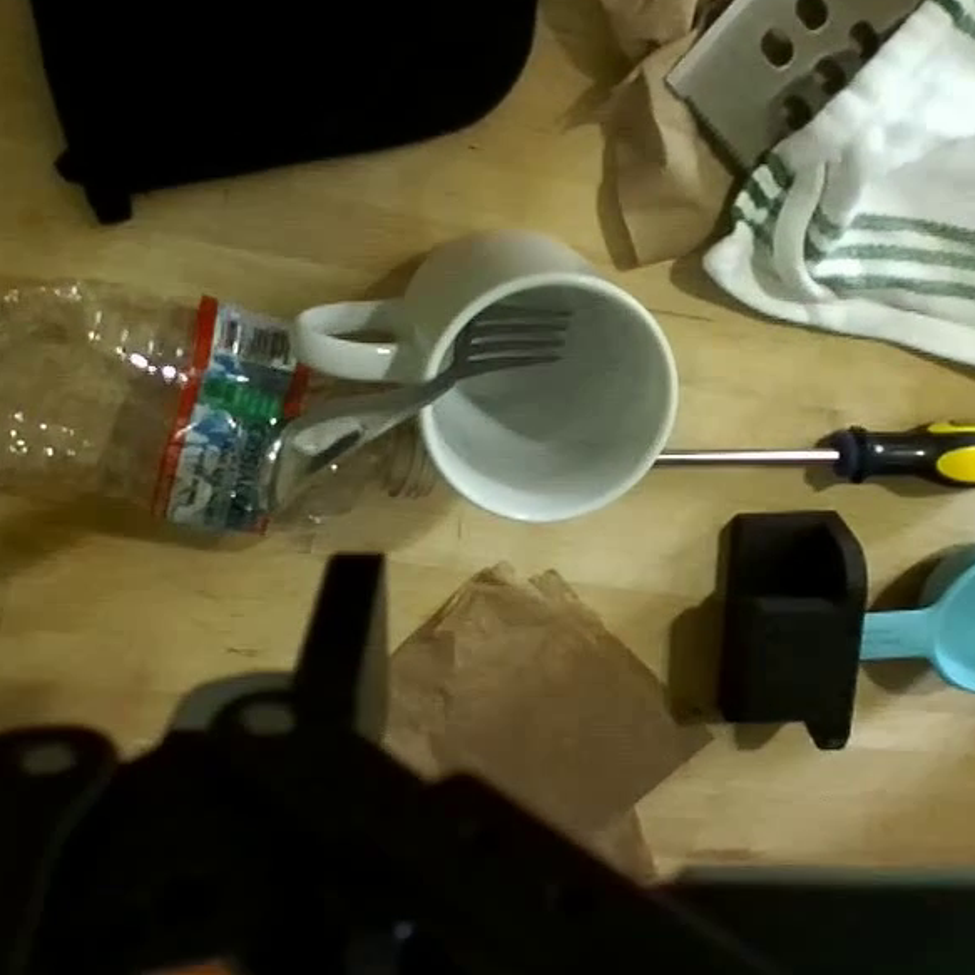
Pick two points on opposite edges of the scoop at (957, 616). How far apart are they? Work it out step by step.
Physical size ≈ 6.1 cm
Edges: (944, 678), (973, 544)
Apparent size = √((973 − 944)² + (678 − 544)²) = 137 px
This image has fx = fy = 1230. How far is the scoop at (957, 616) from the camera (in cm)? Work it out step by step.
Depth = focal length × physical size ÷ apparent size = 1230 × 6.1 ÷ 137 = 54.8 cm
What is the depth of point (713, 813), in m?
0.584
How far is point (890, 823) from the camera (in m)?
0.611
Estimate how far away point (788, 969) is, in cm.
8.3
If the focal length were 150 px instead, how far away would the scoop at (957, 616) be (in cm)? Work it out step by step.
Depth = focal length × physical size ÷ apparent size = 150 × 6.1 ÷ 137 = 6.7 cm
